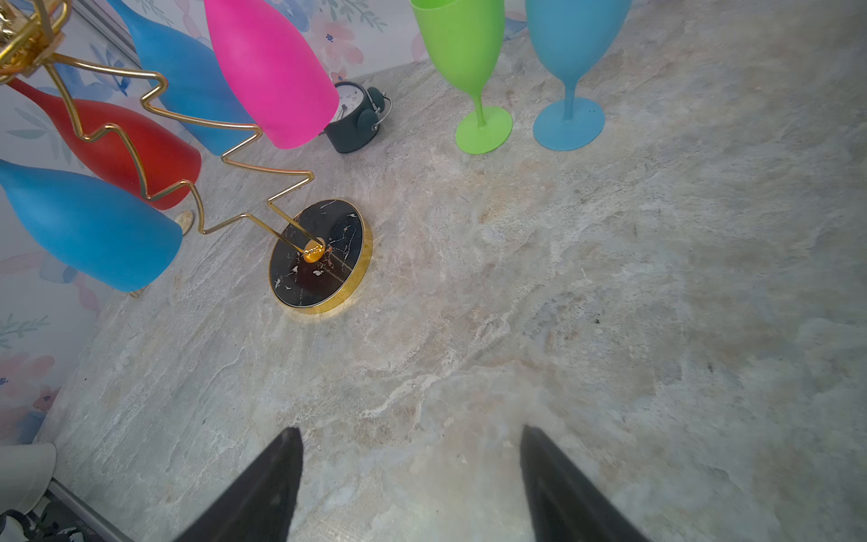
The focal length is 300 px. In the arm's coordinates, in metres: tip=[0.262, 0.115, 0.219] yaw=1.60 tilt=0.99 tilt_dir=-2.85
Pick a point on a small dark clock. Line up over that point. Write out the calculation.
Small dark clock: at (356, 121)
Going straight down, the gripper lands at: (492, 439)
Gap right in the image: about -0.139 m
Gap up in the image: about 0.386 m
Image right, in the arm's axes = (cos(yaw), sin(yaw)) = (cos(1.60), sin(1.60)) = (-0.029, 1.000)
Image up, in the arm's axes = (-sin(yaw), cos(yaw)) = (-1.000, -0.029)
Move = gap right * image right + gap up * image up = -0.139 * (-0.029, 1.000) + 0.386 * (-1.000, -0.029) = (-0.382, -0.150) m
Target = tip + move = (0.262, 0.115) + (-0.382, -0.150) = (-0.120, -0.035) m
Distance to move = sqrt((-0.382)^2 + (-0.150)^2) = 0.410 m
Lined up before moving (within 0.02 m)? 0.410 >= 0.02, so no
